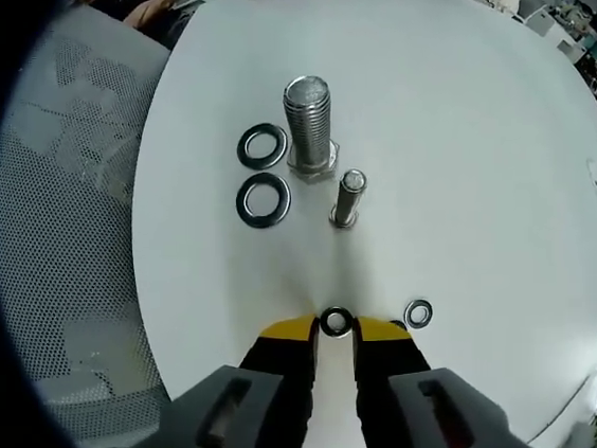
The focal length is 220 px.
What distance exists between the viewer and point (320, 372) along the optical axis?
115mm

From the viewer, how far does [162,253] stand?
5.61 inches

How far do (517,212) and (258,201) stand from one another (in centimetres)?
19.7

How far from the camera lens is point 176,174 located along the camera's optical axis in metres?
0.15

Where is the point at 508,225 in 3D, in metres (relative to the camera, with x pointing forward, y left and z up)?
(0.113, -0.156, -0.001)

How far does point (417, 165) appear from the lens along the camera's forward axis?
130mm

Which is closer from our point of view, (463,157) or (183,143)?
(463,157)

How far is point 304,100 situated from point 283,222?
0.08 metres

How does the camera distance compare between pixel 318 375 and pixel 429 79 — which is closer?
pixel 318 375

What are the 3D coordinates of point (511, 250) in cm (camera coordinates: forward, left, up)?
(10.9, -15.7, -2.1)

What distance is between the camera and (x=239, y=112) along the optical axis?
0.15 m

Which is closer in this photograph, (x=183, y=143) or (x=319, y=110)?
(x=319, y=110)

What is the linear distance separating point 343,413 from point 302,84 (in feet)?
0.61

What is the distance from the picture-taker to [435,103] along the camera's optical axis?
13.8 cm

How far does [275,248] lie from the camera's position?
0.434ft

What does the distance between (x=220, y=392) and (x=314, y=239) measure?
0.316 feet

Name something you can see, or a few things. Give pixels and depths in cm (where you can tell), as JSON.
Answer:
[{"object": "smaller stud", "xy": [347, 197], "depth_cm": 8.0}, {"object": "large threaded stud", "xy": [310, 128], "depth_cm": 8.8}, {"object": "small washer", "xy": [338, 320], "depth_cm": 12.0}, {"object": "mesh chair", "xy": [68, 233]}, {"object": "white table", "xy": [470, 160], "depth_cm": 12.6}]

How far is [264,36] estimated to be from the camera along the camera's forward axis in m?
0.18
